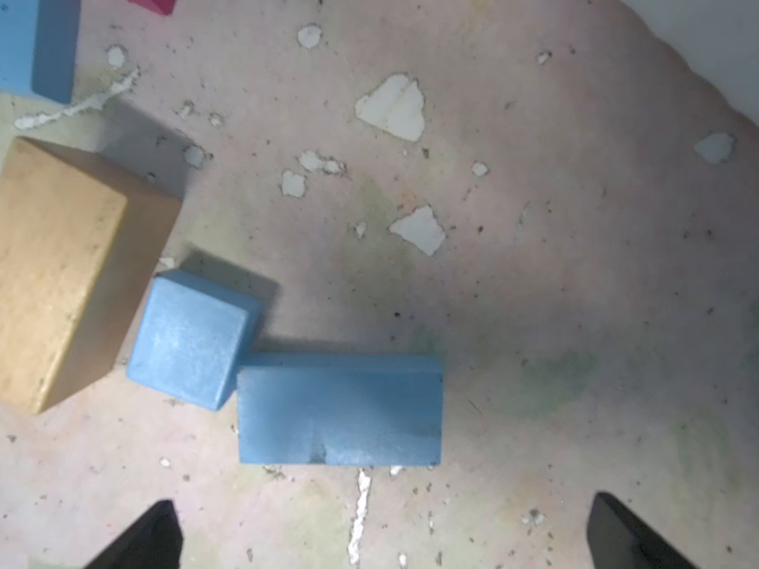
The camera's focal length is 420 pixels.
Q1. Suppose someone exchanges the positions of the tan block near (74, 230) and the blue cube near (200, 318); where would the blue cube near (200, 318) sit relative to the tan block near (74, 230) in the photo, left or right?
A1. left

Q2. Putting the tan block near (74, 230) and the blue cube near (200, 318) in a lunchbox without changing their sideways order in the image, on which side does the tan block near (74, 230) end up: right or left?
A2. left

